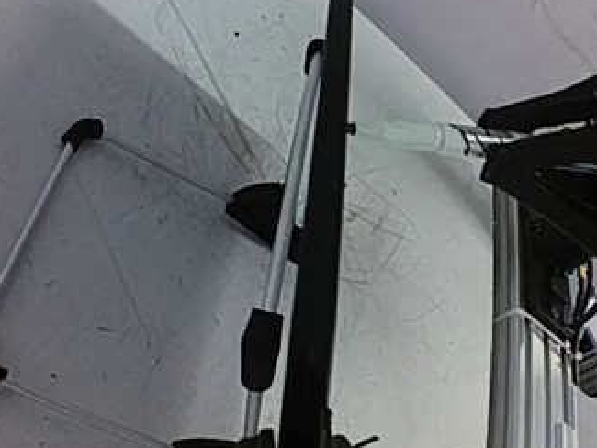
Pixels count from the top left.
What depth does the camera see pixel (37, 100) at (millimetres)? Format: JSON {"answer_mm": 314}
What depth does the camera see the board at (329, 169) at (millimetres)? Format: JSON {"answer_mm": 105}
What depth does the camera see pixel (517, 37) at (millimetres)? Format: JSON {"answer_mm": 641}
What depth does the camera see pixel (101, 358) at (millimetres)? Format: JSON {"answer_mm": 273}
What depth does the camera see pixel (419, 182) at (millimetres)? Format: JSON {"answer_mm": 545}
